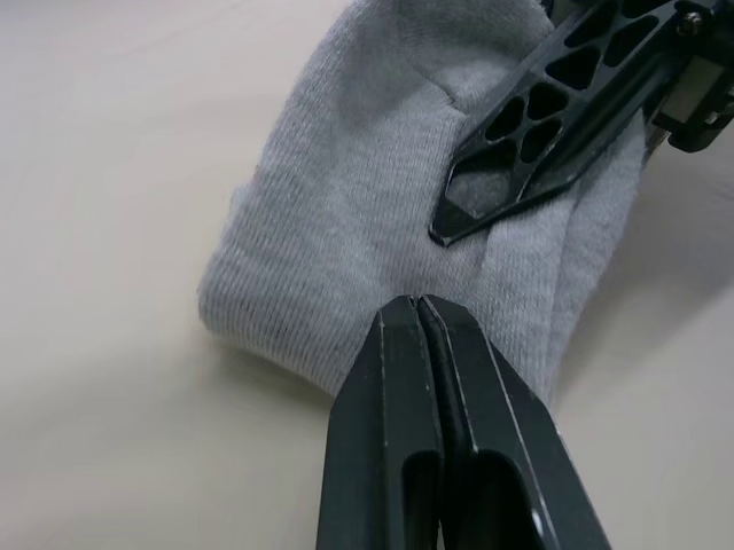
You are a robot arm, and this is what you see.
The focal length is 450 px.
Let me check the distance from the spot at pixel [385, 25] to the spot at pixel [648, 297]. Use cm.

10.2

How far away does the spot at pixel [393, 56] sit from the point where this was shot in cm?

12.3

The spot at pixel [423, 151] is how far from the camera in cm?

11.6

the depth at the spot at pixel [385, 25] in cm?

11.8

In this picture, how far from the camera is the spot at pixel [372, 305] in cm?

10.0

